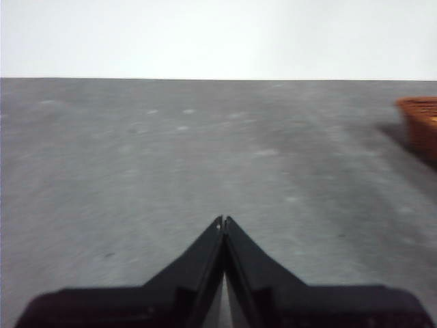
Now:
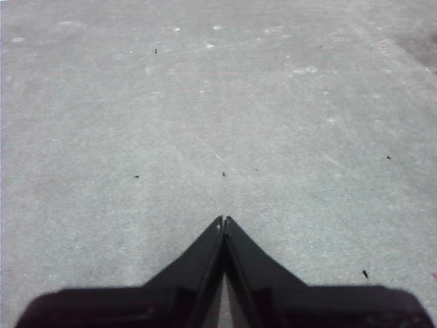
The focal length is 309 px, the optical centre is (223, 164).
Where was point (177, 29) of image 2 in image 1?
[152, 111]
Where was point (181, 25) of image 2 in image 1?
[156, 108]
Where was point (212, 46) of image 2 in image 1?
[185, 128]
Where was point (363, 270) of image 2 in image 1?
out of view
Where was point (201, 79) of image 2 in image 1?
[175, 159]
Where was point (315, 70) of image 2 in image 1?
[276, 152]
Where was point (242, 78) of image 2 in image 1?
[212, 158]
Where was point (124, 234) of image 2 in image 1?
hidden
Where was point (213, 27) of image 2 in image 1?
[185, 111]
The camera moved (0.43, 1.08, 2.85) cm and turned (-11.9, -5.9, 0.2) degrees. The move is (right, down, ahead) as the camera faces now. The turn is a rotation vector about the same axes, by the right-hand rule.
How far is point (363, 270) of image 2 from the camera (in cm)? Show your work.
In image 1: out of view, so can't triangulate
Depth ≈ 19.7 cm
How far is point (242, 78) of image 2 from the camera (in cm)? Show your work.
In image 1: (212, 158)
Lens distortion: small
With the camera's turn undone = (212, 158) rotated by (11.9, 5.9, -0.2) degrees = (244, 92)
Shift in y = 92 − 78 = 14 px
Pixels from centre = 92 − 164 = -72 px
Depth = (focal length × move down − pixels from centre × move ahead) / shift = (309 × 1.08 − (-72) × 2.85) / 14 = (333.72 − (-205.2)) / 14 = 538.92 / 14 = 38.5 cm
